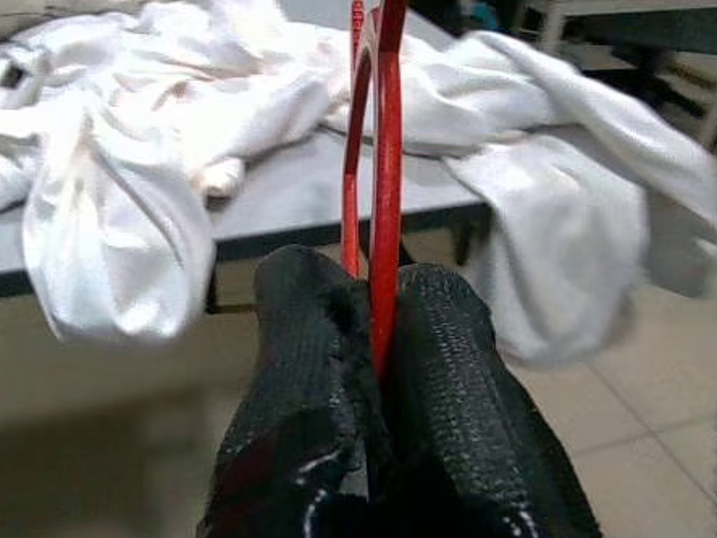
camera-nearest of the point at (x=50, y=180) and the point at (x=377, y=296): the point at (x=377, y=296)
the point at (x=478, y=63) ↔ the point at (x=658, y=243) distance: 16 cm
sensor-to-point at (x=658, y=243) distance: 42 cm
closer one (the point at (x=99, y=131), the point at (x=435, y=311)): the point at (x=435, y=311)
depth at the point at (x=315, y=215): 35 cm
